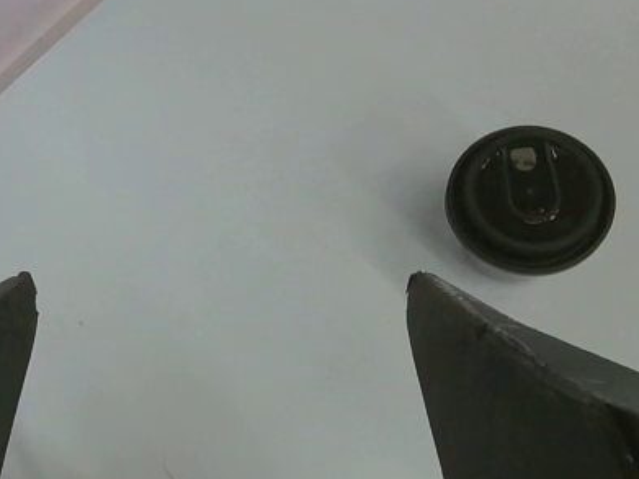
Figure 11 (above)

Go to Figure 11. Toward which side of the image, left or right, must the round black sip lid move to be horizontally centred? left
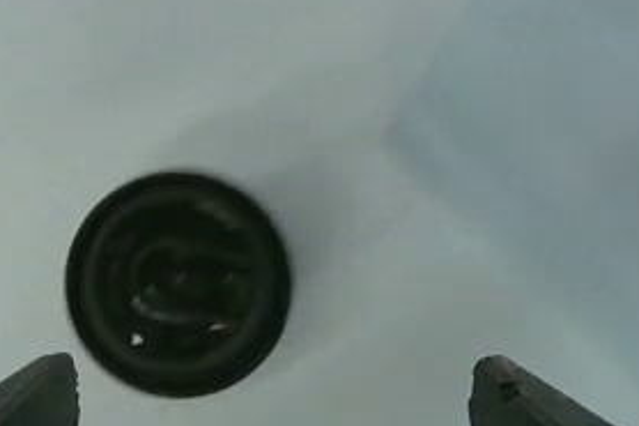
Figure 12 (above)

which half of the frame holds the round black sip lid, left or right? left
